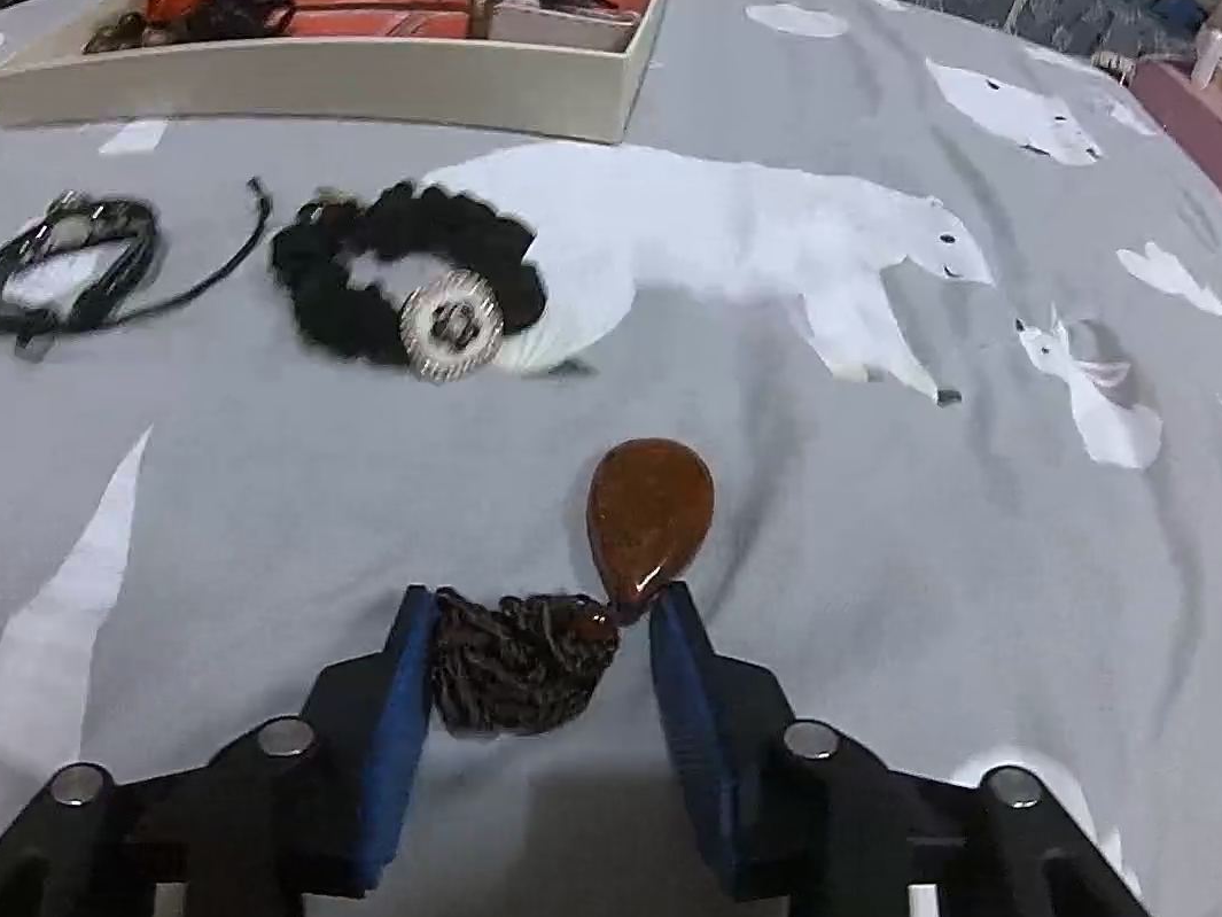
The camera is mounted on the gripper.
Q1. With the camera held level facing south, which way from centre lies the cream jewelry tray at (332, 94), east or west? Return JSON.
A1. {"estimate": "east"}

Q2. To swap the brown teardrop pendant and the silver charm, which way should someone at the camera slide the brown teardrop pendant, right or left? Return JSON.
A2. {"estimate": "left"}

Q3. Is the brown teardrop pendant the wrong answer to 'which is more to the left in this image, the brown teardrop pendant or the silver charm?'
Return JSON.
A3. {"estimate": "yes"}

